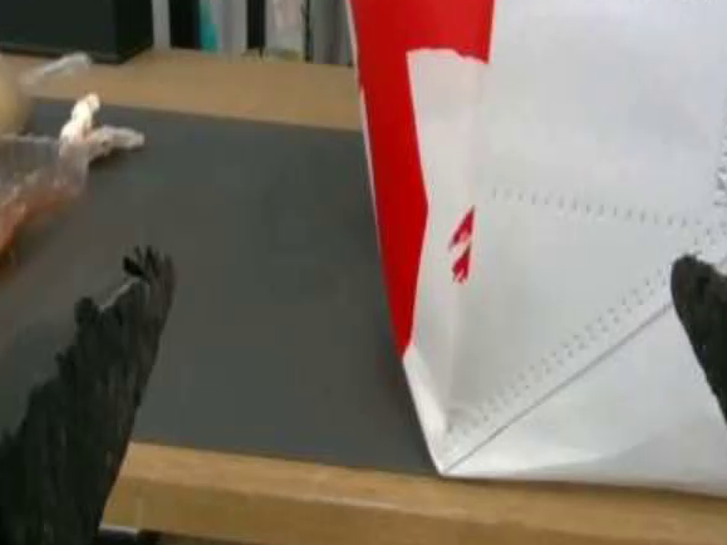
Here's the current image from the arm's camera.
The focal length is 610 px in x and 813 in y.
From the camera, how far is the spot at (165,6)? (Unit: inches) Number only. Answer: 42.8
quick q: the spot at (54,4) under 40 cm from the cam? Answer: No.
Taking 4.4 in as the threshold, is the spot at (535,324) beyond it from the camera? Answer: Yes.
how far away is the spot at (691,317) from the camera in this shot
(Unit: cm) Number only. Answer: 11.9
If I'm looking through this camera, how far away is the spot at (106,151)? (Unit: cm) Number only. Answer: 51.4
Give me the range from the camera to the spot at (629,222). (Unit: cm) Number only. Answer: 23.4
